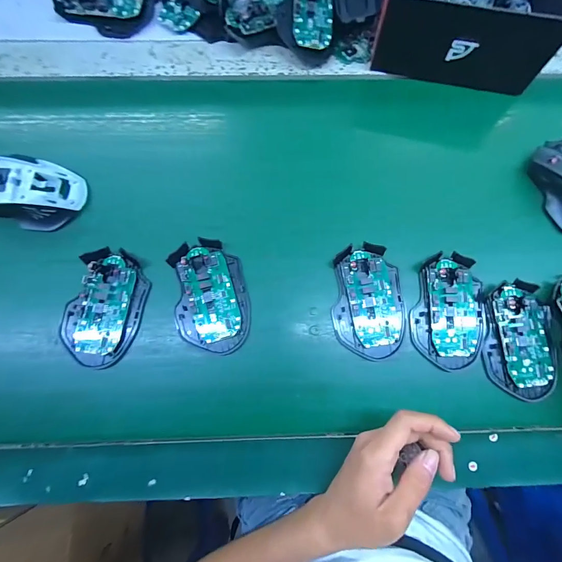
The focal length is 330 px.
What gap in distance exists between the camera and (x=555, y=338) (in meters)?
0.316

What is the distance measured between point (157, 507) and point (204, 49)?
0.778m

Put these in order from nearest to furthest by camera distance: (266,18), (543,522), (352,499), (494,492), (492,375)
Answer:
1. (352,499)
2. (492,375)
3. (266,18)
4. (543,522)
5. (494,492)

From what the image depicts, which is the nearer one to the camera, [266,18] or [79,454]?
[79,454]

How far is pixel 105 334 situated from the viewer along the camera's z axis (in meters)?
0.334

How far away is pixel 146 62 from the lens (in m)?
0.411

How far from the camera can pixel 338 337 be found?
33.4cm

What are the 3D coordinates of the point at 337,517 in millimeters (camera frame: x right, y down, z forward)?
(45, 187, 250)

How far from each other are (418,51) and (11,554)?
67.0 centimetres

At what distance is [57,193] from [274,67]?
0.283 m

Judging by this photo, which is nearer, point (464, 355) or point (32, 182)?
point (464, 355)

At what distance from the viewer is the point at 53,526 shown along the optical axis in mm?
369

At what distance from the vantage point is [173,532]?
2.189 feet

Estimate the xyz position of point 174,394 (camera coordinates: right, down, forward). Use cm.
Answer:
(-10.2, 11.3, 32.9)

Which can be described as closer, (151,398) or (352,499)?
(352,499)

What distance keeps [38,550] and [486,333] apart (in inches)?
20.49

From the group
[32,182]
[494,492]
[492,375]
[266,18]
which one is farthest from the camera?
[494,492]

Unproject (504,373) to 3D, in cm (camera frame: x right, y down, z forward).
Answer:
(22.6, 9.4, 31.3)

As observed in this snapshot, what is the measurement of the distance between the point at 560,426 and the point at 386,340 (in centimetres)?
19.2

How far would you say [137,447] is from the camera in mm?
323

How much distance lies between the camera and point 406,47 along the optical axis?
36.0cm

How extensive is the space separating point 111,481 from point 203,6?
534 mm

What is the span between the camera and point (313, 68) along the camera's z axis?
40.0 centimetres
